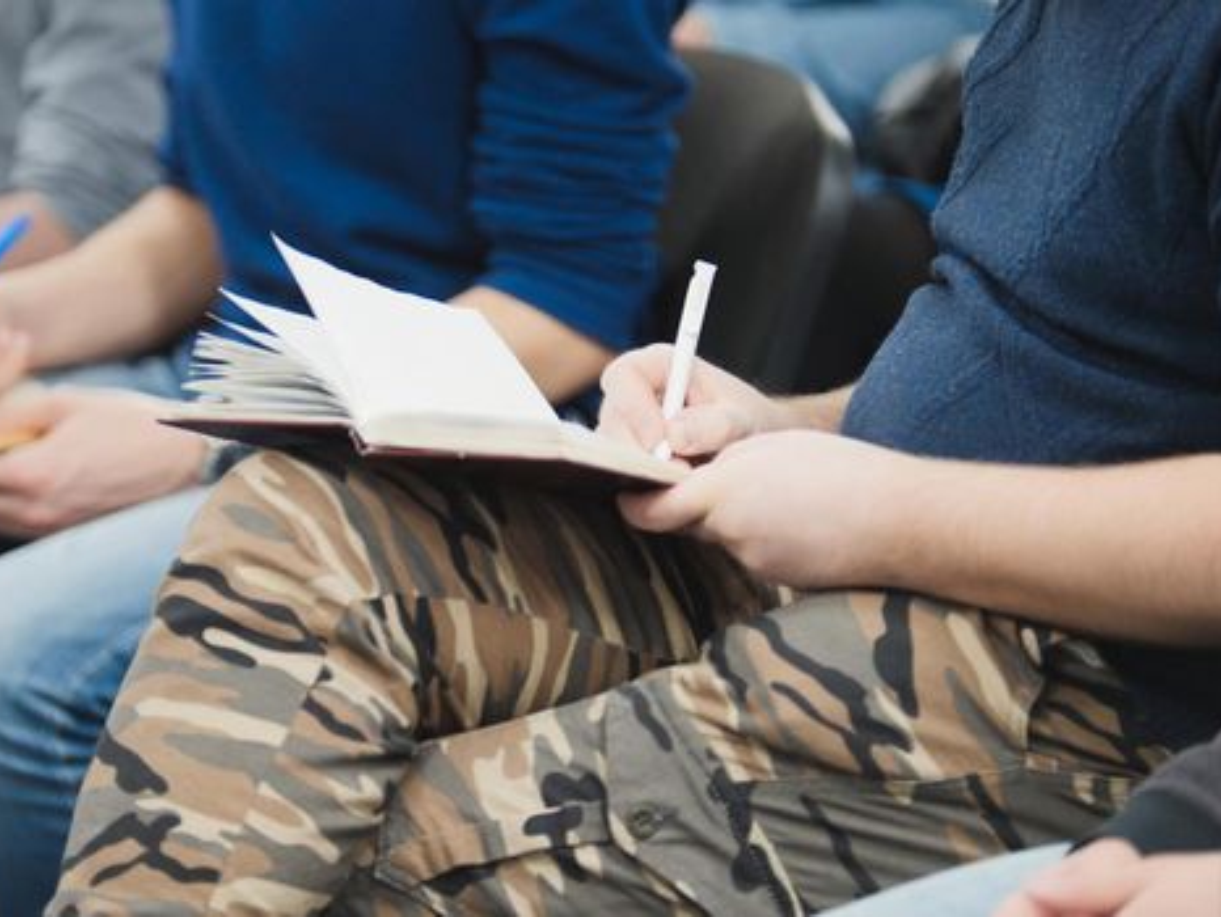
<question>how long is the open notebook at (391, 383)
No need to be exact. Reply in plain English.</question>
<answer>Physically, the open notebook at (391, 383) is about 27 centimeters in length.</answer>
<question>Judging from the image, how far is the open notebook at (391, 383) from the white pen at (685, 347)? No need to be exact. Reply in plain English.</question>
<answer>The straight-line distance between the open notebook at (391, 383) and the white pen at (685, 347) is 23 centimeters.</answer>
